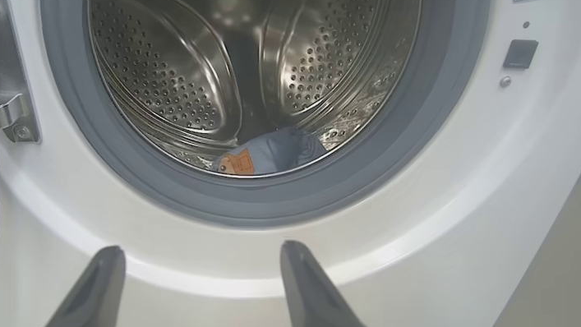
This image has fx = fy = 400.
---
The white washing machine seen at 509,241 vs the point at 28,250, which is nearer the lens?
point at 28,250

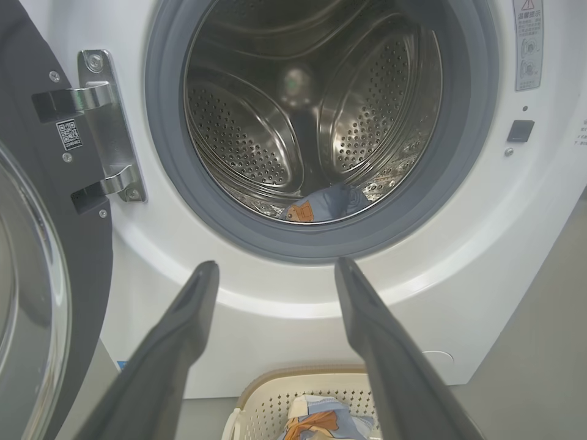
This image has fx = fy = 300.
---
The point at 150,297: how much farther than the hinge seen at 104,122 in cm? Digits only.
10

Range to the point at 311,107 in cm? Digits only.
62

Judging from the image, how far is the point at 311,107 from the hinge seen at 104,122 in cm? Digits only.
44

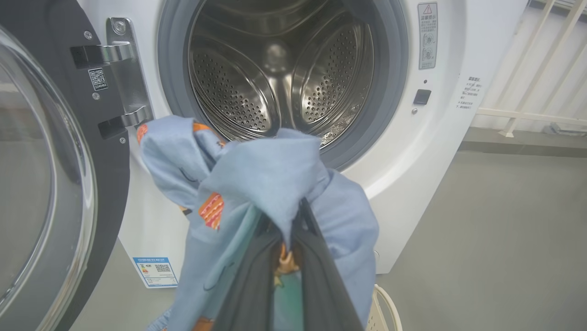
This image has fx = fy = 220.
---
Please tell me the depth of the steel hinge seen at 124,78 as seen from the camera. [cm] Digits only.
26

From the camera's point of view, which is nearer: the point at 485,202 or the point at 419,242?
point at 419,242

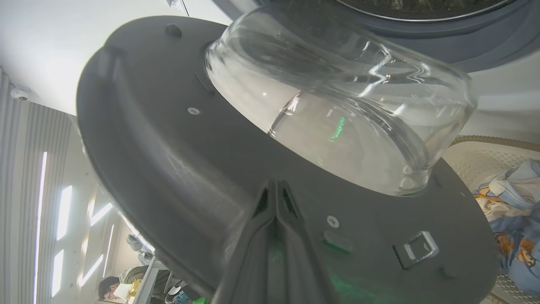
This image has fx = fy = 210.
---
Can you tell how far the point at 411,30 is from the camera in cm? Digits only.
31

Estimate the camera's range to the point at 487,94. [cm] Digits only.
28

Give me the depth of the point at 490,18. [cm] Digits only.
26

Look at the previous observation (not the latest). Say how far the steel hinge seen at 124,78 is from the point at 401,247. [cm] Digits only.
59

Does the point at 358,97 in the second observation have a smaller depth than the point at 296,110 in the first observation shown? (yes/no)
no

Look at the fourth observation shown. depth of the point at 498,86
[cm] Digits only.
26

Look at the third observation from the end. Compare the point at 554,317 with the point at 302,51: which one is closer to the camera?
point at 302,51

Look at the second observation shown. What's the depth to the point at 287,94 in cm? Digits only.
61

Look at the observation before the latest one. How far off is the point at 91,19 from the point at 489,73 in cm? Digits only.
51

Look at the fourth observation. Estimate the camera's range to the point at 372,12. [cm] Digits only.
32

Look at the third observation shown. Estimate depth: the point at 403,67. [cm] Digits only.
31

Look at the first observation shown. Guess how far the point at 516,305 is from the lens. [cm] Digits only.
78

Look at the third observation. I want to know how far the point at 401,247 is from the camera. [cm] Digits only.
53

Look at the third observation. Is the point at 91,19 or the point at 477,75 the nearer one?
point at 91,19

